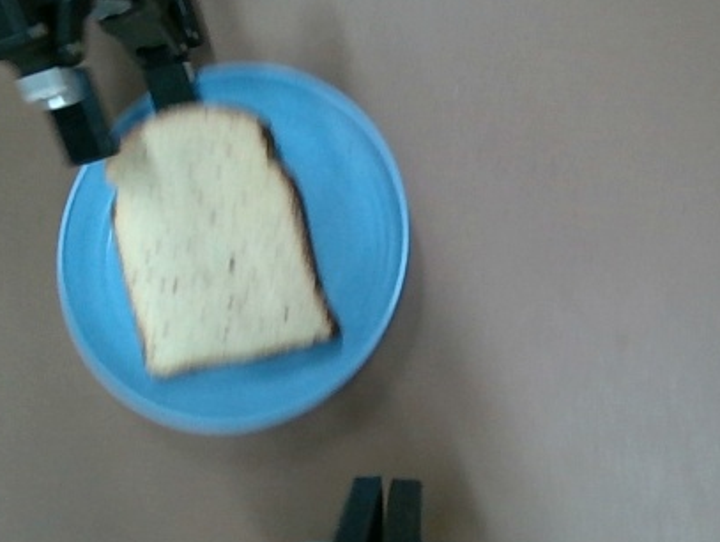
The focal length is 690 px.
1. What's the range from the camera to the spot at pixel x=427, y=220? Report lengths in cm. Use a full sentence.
Measured from the camera, the spot at pixel x=427, y=220 is 38.2cm away.
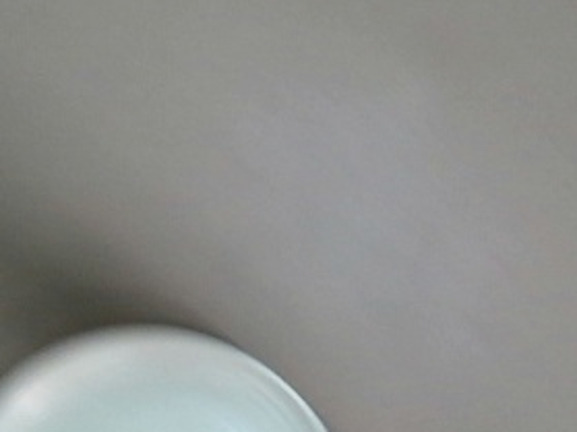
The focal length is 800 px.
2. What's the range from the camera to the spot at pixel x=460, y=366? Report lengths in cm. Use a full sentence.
Measured from the camera, the spot at pixel x=460, y=366 is 42.8cm away.
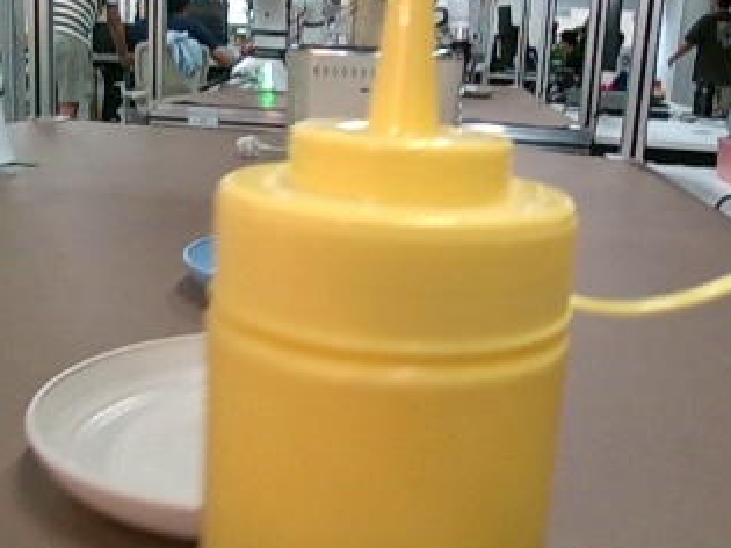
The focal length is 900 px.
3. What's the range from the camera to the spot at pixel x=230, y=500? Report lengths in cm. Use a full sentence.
Measured from the camera, the spot at pixel x=230, y=500 is 14.4cm away.
